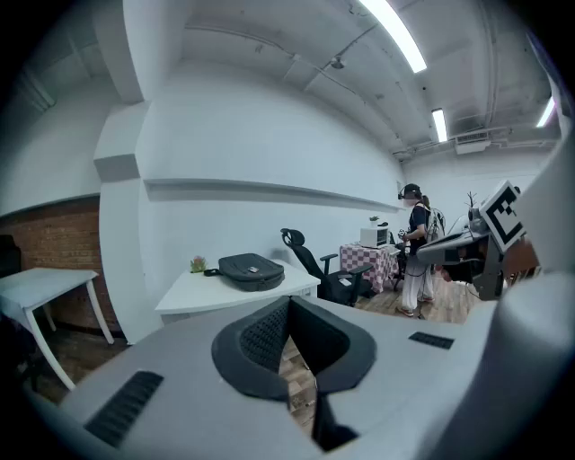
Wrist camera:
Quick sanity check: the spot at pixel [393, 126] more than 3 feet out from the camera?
Yes
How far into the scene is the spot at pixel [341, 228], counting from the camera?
Approximately 6.5 feet
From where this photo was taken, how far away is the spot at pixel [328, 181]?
Approximately 5.4 feet
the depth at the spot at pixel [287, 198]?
Approximately 5.0 feet
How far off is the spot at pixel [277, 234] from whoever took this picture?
Approximately 4.7 feet
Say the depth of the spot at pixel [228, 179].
Approximately 3.4 feet
